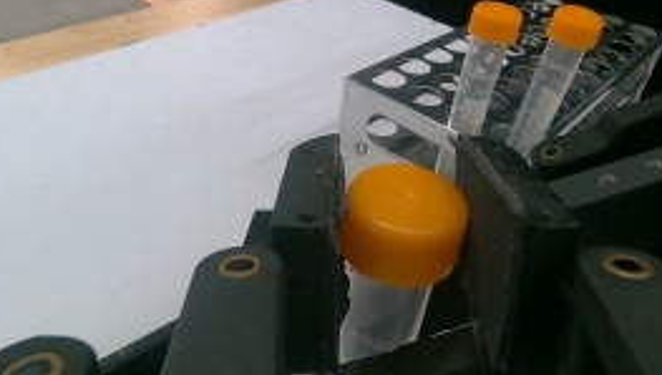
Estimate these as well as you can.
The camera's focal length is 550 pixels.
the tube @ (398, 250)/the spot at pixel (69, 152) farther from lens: the spot at pixel (69, 152)
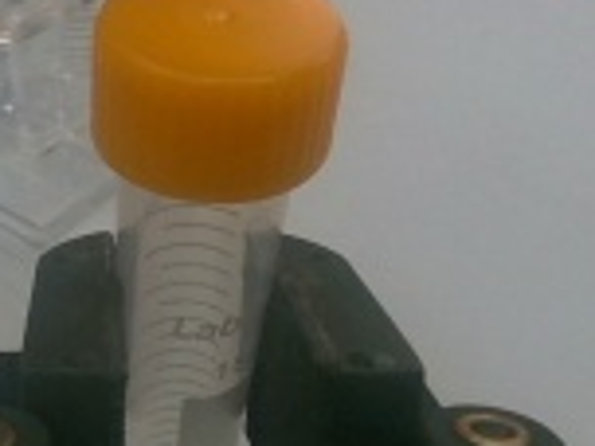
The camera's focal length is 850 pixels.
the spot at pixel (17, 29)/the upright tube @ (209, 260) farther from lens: the spot at pixel (17, 29)
